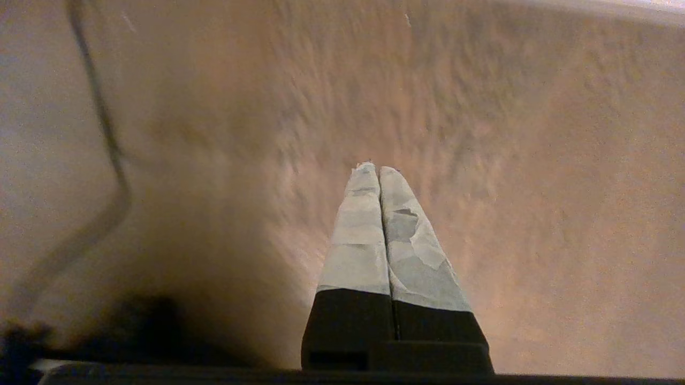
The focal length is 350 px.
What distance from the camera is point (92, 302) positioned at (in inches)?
24.53

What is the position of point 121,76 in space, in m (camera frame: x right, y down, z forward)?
(-0.347, -0.184, 0.531)

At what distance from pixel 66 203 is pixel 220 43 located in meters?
0.38

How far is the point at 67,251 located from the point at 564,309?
88.5 cm

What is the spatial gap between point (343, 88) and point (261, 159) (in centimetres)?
17.0

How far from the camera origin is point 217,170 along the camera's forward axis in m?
0.56

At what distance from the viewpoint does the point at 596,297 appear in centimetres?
60.3

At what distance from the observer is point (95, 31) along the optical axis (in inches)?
20.33

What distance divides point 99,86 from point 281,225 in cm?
35.8

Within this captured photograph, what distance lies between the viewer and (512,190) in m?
0.56

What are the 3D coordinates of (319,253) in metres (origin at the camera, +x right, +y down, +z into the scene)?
(-0.043, 0.100, 0.587)

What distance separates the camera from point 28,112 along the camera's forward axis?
54.6 cm

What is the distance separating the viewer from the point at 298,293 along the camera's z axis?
60.6cm

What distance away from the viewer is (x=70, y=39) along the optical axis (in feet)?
1.71

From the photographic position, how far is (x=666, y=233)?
584mm

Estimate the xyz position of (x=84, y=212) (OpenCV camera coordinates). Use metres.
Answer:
(-0.443, 0.031, 0.583)

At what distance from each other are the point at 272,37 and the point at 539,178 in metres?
0.48

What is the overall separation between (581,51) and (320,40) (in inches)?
15.53
